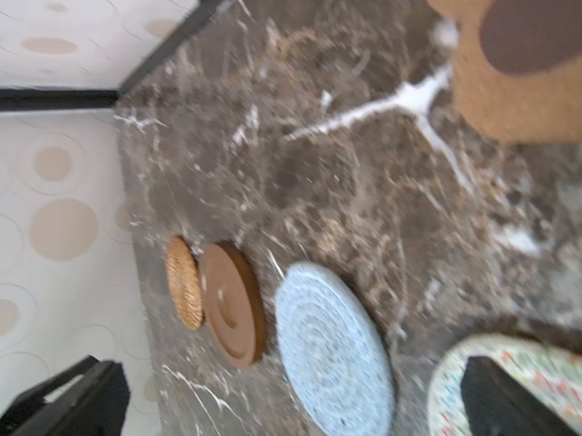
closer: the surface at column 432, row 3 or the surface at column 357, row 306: The surface at column 432, row 3
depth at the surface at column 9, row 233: 60.0 centimeters
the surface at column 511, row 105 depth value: 11.7 centimeters
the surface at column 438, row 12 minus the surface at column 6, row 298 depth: -47.1 centimeters
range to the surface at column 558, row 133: 10.9 centimeters
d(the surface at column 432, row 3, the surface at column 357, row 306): 14.4 centimeters
